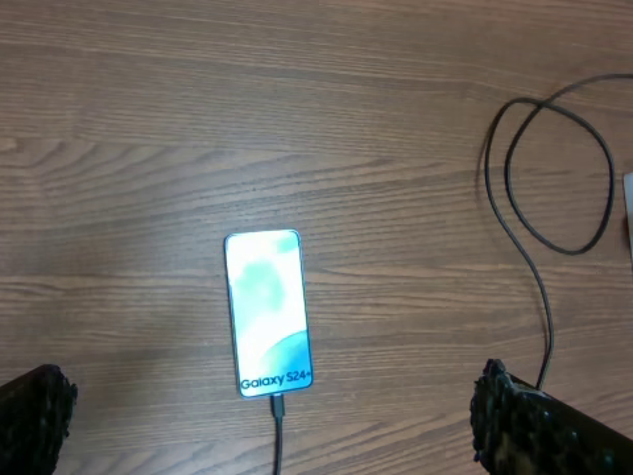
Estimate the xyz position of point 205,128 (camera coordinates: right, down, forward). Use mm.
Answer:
(-111, -109, 419)

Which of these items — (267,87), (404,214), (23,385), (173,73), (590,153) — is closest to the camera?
(23,385)

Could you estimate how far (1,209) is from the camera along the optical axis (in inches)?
13.80

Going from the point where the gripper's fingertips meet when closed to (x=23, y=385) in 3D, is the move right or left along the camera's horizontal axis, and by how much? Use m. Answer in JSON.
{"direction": "left", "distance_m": 0.046}

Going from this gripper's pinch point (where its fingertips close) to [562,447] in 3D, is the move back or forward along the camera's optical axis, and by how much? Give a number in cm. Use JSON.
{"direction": "back", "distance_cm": 2.1}

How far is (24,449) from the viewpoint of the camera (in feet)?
0.253

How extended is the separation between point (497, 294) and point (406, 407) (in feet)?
0.565

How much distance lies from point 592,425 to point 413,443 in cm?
44.6

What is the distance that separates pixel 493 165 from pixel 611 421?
0.357 m

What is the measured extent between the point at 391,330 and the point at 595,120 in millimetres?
410

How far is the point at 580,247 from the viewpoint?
0.576 metres

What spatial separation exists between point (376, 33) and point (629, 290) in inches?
18.49

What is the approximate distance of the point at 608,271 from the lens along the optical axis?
23.20 inches

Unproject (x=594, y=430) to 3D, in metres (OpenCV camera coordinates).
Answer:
(0.043, 0.030, 0.070)

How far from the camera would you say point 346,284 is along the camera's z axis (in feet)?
1.503

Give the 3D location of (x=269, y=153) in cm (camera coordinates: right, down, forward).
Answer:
(-4.9, -8.6, 44.0)

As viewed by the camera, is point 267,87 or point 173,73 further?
point 267,87

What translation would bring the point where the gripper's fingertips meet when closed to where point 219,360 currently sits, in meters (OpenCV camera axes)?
(-0.084, 0.085, 0.311)

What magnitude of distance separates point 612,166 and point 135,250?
0.612 metres

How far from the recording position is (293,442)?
425 mm

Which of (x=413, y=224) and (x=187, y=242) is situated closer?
(x=187, y=242)

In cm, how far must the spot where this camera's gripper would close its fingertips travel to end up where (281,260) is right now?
33.3

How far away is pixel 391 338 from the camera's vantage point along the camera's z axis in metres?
0.471

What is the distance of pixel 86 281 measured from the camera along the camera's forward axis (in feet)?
1.213

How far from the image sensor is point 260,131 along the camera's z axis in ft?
1.441

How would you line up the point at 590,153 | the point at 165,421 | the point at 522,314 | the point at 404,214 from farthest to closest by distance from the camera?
the point at 590,153 → the point at 522,314 → the point at 404,214 → the point at 165,421
